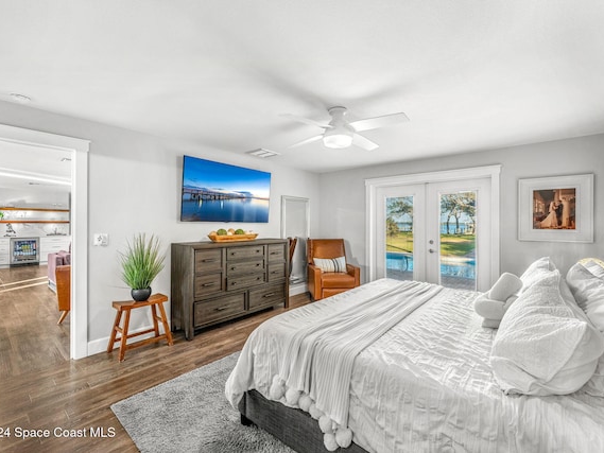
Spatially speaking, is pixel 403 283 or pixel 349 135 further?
pixel 403 283

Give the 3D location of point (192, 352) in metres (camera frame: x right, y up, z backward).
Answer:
(-1.12, -1.30, -2.91)

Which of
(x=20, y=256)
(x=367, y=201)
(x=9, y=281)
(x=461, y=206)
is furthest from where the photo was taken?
(x=20, y=256)

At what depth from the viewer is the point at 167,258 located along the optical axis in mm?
3494

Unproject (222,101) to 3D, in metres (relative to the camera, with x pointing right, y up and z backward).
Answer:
(-0.67, 1.06, -2.38)

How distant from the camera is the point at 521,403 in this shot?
41.5 inches

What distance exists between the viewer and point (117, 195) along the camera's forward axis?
308 centimetres

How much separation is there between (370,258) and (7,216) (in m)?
10.3

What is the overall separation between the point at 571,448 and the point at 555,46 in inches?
76.6

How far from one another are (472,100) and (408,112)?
512 mm

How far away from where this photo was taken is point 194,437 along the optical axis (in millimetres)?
1754

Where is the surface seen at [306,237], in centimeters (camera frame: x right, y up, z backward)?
(9, -21, -541)

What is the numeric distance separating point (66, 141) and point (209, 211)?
160 cm

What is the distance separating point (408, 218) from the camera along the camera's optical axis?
456cm

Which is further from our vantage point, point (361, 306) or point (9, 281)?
point (9, 281)

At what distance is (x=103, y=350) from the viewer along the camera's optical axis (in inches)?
117

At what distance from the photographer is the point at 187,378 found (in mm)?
2431

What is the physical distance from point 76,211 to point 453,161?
4.62 meters

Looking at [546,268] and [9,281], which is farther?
[9,281]

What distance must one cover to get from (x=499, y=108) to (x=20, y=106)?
4188 millimetres

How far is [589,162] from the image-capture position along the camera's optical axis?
3.07 m

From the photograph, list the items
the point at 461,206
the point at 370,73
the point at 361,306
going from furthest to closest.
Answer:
the point at 461,206 → the point at 361,306 → the point at 370,73

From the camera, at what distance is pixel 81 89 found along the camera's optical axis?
2.21 m
